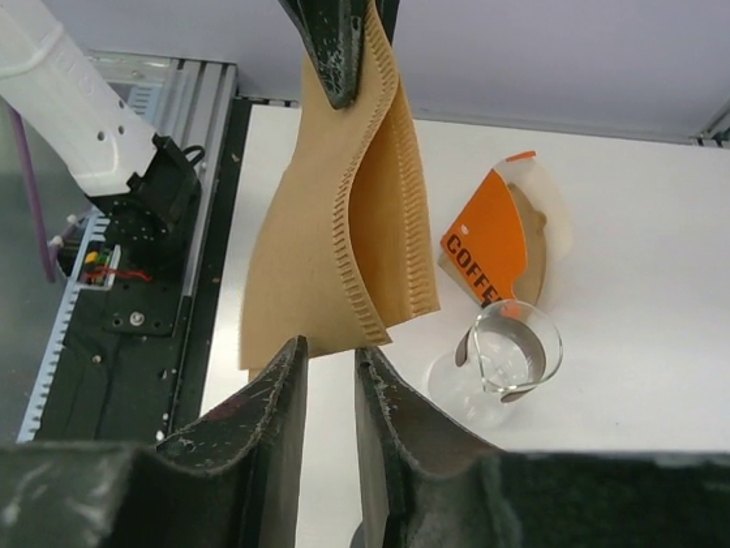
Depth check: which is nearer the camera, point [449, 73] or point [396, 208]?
point [396, 208]
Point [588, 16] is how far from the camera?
25.6 inches
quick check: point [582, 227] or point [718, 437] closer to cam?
point [718, 437]
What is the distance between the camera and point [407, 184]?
5.8 inches
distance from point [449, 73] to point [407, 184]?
25.2 inches
